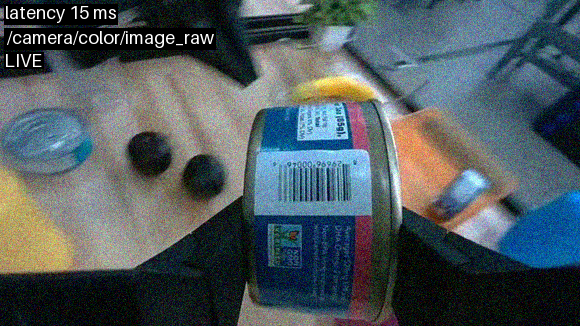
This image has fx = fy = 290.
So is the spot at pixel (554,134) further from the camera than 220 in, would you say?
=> Nope.
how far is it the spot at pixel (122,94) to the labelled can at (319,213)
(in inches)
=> 19.0 in.
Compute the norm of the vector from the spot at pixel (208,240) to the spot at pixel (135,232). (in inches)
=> 12.7 in.
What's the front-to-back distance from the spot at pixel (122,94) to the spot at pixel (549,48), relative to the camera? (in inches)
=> 84.8 in.
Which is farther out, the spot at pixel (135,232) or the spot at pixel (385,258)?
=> The spot at pixel (135,232).
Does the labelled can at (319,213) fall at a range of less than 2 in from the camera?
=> Nope.
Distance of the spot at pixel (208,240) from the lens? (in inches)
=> 2.8 in.
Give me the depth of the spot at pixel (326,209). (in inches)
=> 3.2 in.
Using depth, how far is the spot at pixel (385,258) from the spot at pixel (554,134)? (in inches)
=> 118.8 in.
